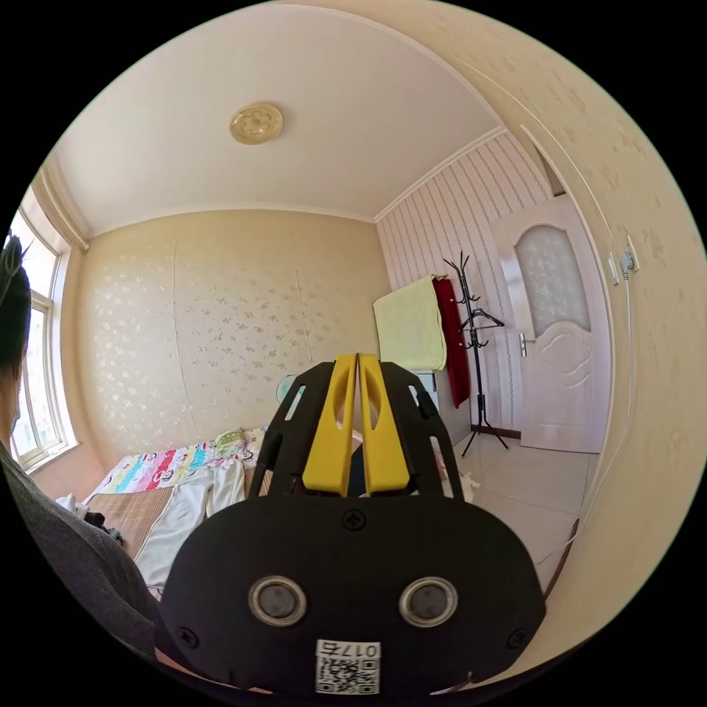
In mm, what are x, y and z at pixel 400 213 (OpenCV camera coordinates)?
(635, -2058, 2426)

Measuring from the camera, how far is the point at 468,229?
1.745 m

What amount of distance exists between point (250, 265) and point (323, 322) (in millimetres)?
1042

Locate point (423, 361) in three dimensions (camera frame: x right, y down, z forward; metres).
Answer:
(0.713, 0.001, 2.094)

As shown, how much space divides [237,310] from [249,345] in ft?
1.260

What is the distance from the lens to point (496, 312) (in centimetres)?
174.9

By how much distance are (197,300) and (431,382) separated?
2.438 meters

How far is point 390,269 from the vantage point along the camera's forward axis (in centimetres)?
281.9

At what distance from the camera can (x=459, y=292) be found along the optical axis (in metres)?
2.039

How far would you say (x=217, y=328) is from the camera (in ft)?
5.763

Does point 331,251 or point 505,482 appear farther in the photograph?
point 331,251

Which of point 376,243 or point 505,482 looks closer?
point 505,482

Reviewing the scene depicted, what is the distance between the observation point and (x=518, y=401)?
1.707m

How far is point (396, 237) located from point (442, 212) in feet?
2.597

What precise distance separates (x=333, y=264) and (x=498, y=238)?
1879 millimetres

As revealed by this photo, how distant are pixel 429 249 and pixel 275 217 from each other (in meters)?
1.922

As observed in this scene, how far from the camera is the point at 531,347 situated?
1449 mm

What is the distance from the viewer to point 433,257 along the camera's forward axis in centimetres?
220.8

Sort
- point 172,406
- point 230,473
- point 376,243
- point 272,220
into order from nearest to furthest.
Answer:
point 230,473
point 172,406
point 272,220
point 376,243

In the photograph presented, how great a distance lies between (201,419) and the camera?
1623 mm

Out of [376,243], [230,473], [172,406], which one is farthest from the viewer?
[376,243]

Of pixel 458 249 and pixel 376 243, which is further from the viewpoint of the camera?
pixel 376 243

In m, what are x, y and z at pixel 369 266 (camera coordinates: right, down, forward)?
(0.202, -1.314, 2.703)
